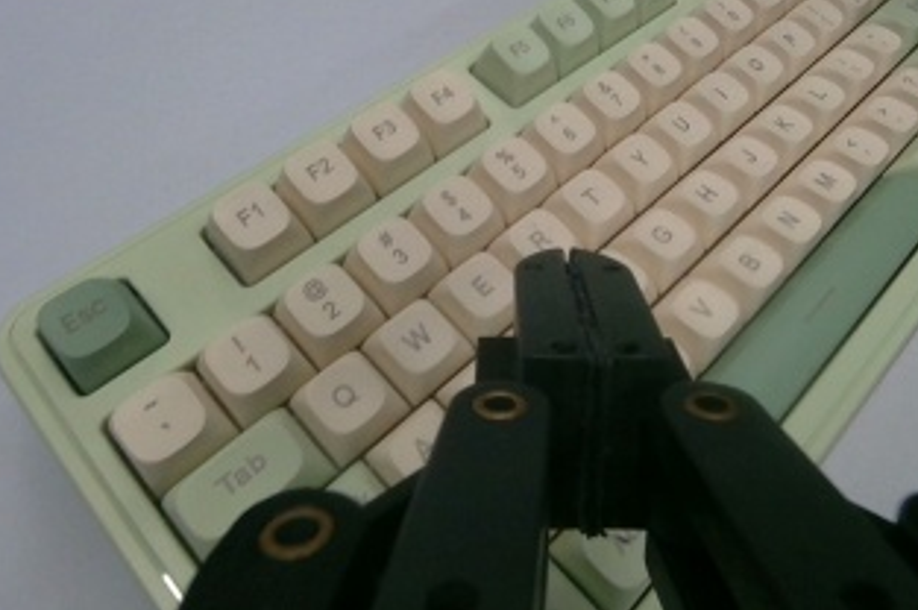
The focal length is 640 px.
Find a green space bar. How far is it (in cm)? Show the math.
Position in the image: (772, 362)
Edge pixels: (803, 265), (864, 315)
Span in pixels = √((864 - 803)² + (315 - 265)²) = 79 px
Actual span ≈ 1.8 cm
Distance from the camera = focal length · actual span / span in pixels = 640 · 1.8 / 79 = 14.6 cm
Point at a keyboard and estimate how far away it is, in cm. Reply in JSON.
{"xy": [764, 112], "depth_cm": 18.2}
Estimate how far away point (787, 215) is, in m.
0.162
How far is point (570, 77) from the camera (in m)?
0.186
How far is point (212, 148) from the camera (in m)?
0.202
